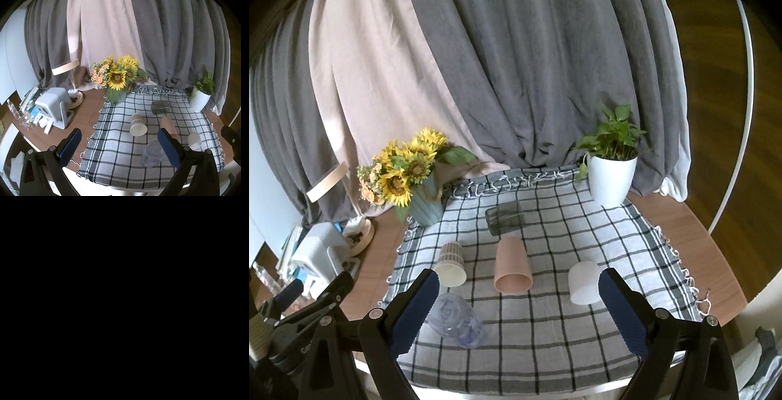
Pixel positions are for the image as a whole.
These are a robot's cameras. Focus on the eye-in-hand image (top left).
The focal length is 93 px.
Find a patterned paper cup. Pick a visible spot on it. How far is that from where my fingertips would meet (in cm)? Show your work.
Where the fingertips would meet: at (119, 126), depth: about 13.1 cm
Patterned paper cup: at (138, 124), depth: about 35.5 cm
Forward = object depth - fingertip depth = 35.5 - 13.1 = 22.4 cm
Right of the fingertips: about 7.4 cm
Down from the fingertips: about 5.4 cm
Distance = sqrt(forward^2 + right^2 + down^2) = sqrt(22.4^2 + 7.4^2 + 5.4^2) = 24.2 cm
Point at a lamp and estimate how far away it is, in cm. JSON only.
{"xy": [80, 98], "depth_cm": 58.6}
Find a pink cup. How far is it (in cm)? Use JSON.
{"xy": [168, 124], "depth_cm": 35.0}
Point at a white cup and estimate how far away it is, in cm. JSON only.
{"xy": [194, 140], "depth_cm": 27.0}
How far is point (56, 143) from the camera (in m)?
0.352
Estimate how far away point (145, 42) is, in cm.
47.1
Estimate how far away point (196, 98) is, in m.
0.425
